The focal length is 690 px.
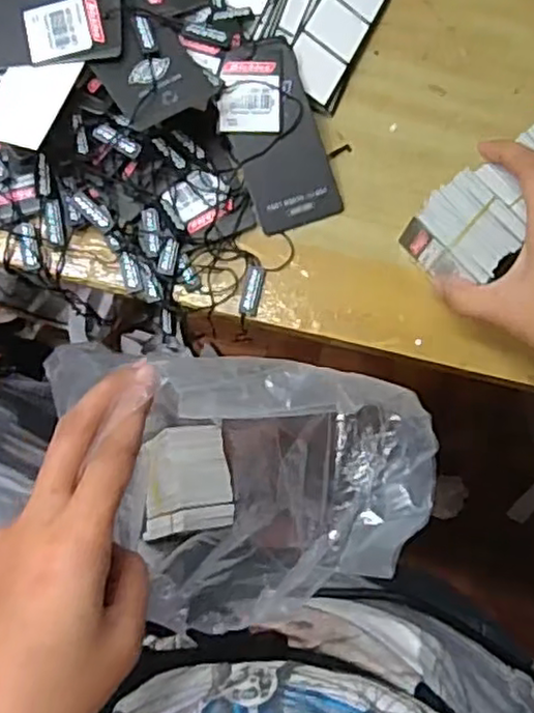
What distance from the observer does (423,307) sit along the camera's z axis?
38.5 centimetres

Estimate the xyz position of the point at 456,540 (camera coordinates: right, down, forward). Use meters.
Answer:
(0.333, 0.314, 1.240)

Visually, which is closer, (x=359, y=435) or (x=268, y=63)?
(x=359, y=435)

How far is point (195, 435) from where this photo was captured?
0.470 meters

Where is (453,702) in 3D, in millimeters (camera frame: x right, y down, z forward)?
(91, 165, 356)

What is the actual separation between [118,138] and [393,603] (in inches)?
11.73

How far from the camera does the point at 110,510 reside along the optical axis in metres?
0.256

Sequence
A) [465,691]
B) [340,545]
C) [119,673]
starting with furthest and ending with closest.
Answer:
[465,691] > [340,545] > [119,673]

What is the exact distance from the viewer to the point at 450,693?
14.12 inches

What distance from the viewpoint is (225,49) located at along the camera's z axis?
383mm

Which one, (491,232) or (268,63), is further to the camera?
(268,63)

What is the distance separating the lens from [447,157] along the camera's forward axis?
1.318 ft

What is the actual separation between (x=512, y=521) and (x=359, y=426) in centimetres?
96.7

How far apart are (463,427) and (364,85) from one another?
2.883ft

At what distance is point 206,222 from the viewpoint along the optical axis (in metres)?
0.390

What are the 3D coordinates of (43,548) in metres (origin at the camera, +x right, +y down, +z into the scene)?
(-0.074, 0.063, 0.246)

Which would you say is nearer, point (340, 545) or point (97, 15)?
point (340, 545)

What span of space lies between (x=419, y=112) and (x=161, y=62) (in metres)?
0.158

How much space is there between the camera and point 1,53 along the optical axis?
36.6 cm

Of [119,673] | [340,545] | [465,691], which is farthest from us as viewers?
[465,691]

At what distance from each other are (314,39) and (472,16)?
4.34 inches

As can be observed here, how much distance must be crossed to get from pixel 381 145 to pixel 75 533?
0.910 feet

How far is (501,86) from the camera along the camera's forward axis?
408mm
